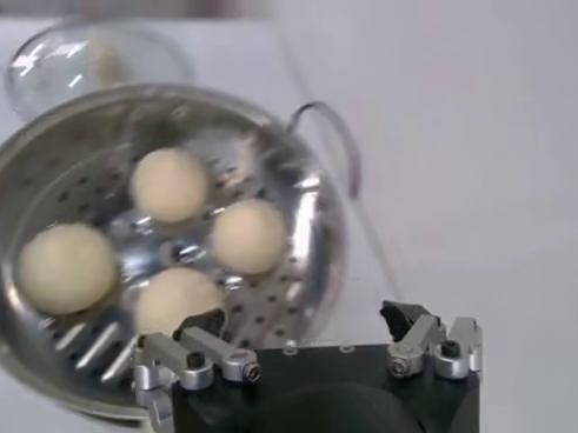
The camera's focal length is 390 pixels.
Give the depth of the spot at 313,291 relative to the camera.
341 millimeters
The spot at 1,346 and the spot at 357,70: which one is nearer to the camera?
the spot at 1,346
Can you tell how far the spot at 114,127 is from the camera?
392 millimeters
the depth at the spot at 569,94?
313 millimeters
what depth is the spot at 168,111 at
400 millimeters
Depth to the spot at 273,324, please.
354 millimeters
